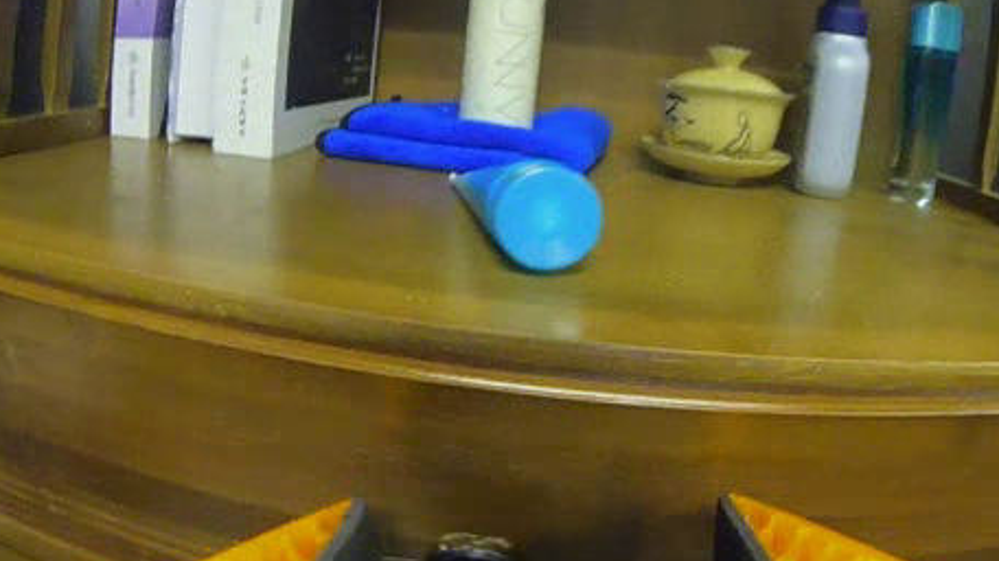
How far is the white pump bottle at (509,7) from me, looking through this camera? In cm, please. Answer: Around 37.8 centimeters.
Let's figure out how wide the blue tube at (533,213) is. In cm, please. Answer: The blue tube at (533,213): about 3.5 centimeters.
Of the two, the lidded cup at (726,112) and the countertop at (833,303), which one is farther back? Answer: The lidded cup is more distant.
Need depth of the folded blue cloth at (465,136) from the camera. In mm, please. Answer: Estimated at 354 millimeters.
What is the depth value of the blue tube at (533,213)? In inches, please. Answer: I'd say 8.0 inches.
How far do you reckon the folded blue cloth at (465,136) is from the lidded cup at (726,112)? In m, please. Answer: ~0.137 meters
